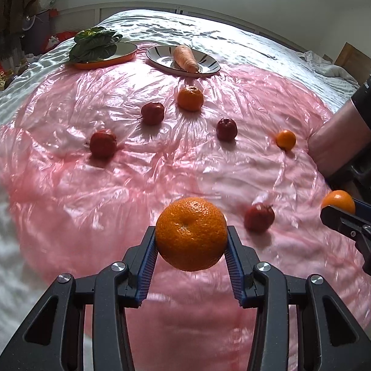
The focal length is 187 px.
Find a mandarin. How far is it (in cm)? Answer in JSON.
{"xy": [191, 234], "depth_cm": 9.4}
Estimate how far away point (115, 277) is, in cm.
6.7
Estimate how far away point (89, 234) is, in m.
0.145
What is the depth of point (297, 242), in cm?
18.5
